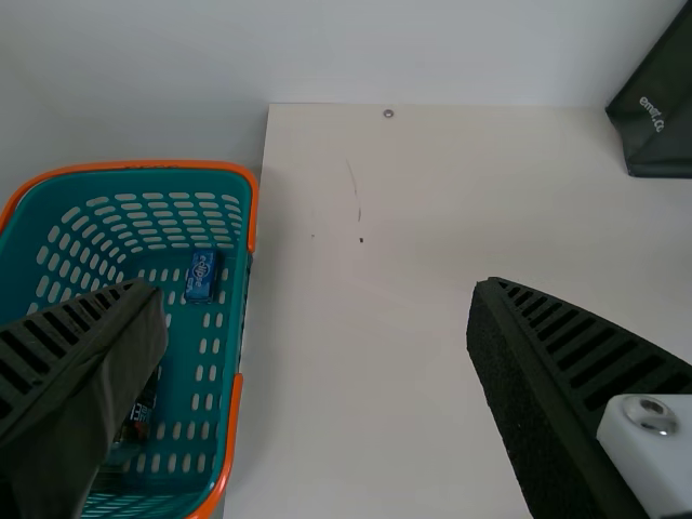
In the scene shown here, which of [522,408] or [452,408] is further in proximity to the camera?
[452,408]

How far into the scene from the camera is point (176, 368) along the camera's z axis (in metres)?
0.569

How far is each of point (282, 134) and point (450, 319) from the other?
32.8 centimetres

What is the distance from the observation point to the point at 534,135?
0.577 m

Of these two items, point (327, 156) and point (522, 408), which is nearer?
point (522, 408)

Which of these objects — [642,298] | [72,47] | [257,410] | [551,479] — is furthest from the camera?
[72,47]

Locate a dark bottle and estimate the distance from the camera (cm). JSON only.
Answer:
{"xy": [142, 413], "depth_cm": 50.6}

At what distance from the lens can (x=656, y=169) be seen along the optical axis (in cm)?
53.7

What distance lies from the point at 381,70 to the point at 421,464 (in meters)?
0.468

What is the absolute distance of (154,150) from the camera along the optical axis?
679mm

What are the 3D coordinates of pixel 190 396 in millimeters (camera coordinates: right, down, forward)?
(-204, 189, 552)

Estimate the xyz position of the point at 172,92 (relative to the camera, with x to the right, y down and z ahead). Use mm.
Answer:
(-241, -222, 581)

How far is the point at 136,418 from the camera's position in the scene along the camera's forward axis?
493 mm

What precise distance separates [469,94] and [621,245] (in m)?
0.278

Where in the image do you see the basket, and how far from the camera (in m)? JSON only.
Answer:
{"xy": [233, 369], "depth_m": 0.372}

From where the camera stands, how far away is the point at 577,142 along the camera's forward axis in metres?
0.573

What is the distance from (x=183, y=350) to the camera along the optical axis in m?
0.580

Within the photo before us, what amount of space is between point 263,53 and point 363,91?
0.143 m

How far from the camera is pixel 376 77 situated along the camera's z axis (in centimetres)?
56.3

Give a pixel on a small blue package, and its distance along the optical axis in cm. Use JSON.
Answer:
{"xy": [202, 276], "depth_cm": 60.5}
